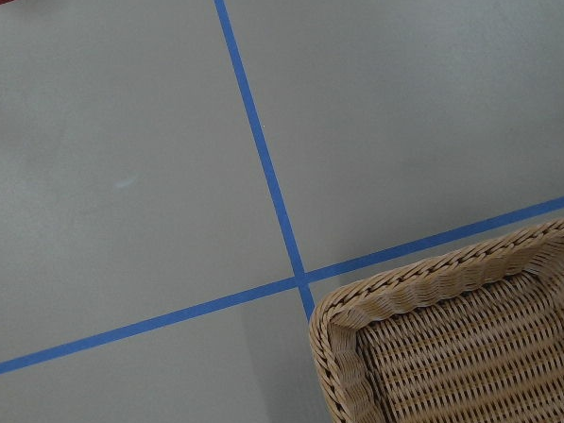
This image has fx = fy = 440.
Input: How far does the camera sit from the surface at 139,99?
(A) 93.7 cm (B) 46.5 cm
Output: B
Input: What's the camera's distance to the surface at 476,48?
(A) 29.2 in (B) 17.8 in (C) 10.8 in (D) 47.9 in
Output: B
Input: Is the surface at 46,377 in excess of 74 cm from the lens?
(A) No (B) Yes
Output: A
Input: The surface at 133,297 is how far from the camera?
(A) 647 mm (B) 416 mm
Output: B
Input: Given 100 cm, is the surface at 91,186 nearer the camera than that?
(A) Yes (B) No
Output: A
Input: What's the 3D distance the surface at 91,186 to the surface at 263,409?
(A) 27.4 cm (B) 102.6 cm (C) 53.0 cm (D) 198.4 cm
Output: A
